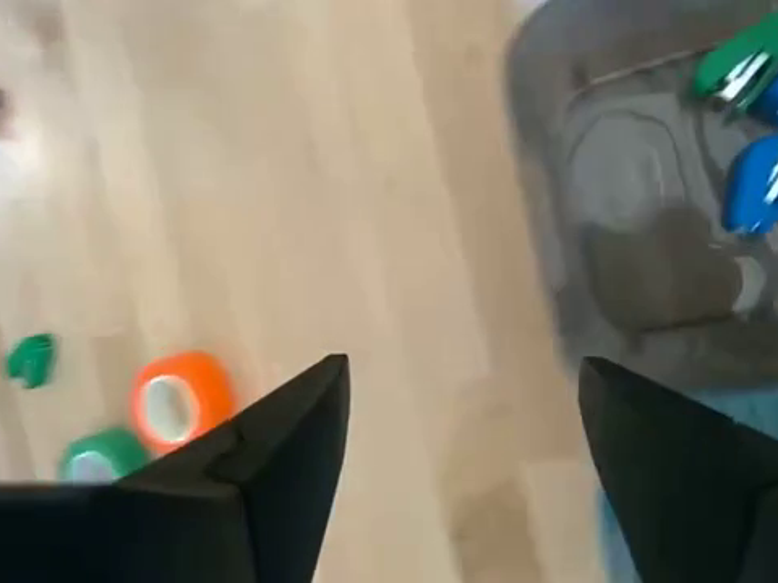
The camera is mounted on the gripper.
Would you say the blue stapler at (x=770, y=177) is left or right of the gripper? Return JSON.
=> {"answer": "right"}
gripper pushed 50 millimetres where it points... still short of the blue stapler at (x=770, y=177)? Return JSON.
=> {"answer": true}
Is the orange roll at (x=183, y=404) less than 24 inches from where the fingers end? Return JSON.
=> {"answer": true}
